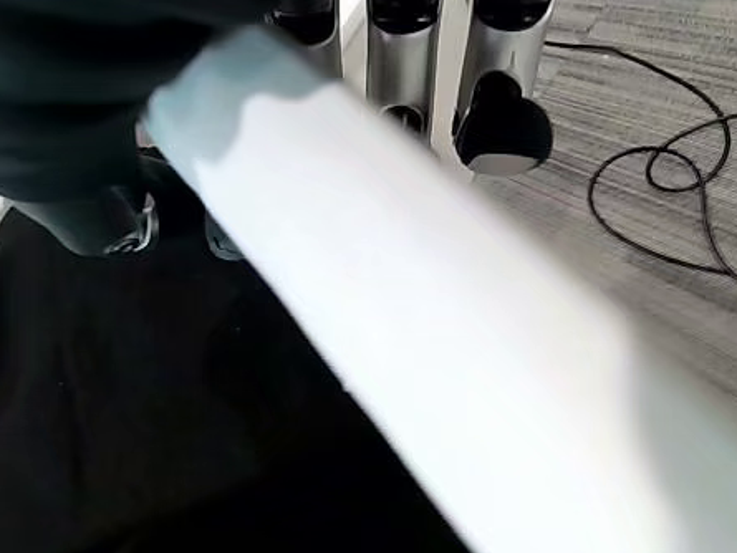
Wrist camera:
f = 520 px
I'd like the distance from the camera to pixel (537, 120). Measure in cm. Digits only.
11.4

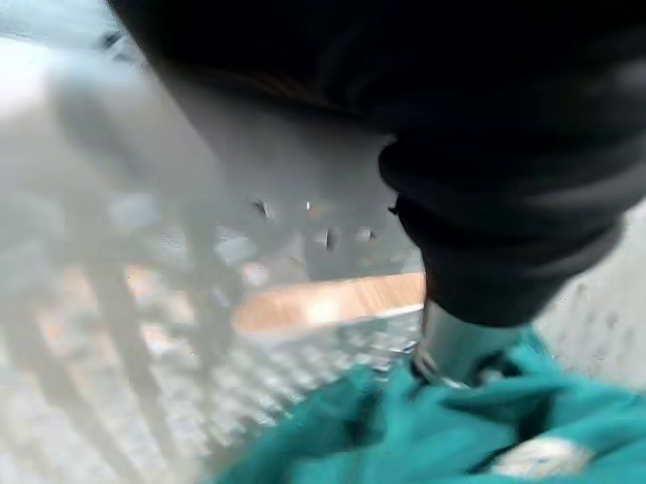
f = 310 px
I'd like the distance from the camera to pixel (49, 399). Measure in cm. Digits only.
6.2

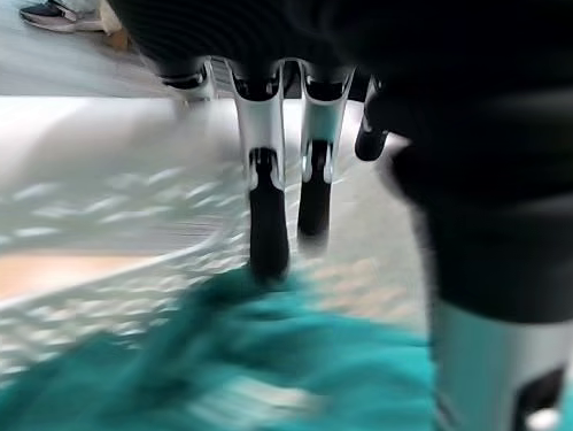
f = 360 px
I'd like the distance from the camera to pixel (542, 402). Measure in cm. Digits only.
6.7

